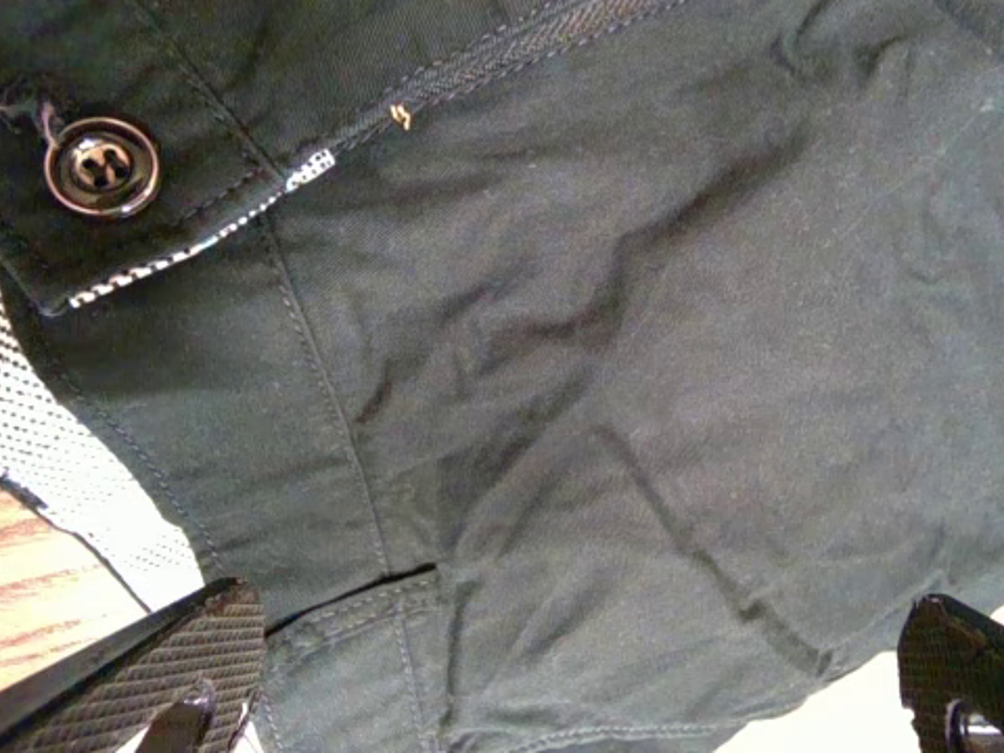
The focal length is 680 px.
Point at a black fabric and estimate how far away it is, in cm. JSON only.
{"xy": [724, 346], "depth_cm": 18.3}
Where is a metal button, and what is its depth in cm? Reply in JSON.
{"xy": [103, 164], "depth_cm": 11.3}
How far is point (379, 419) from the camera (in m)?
0.156
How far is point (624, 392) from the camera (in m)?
0.178
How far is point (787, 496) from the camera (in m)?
0.219
